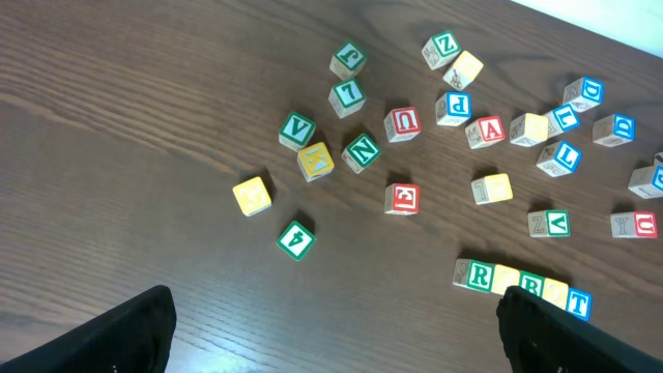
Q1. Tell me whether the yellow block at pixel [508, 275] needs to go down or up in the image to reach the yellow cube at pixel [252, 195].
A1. up

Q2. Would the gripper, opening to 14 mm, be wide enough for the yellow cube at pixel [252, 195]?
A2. no

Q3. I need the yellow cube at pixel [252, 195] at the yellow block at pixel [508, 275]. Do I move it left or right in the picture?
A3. right

